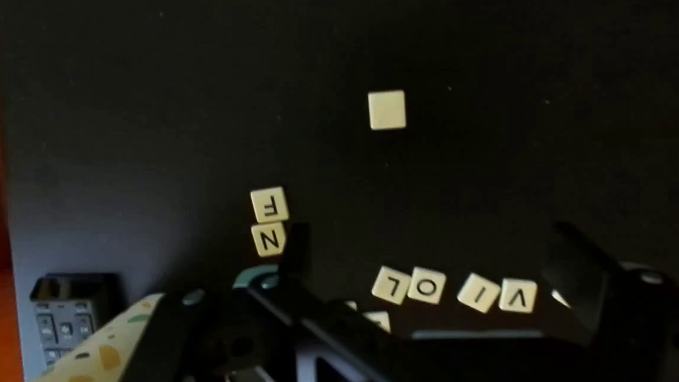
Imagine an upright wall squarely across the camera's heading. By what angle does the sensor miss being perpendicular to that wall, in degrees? 18°
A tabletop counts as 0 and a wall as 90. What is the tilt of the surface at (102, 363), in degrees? 83°
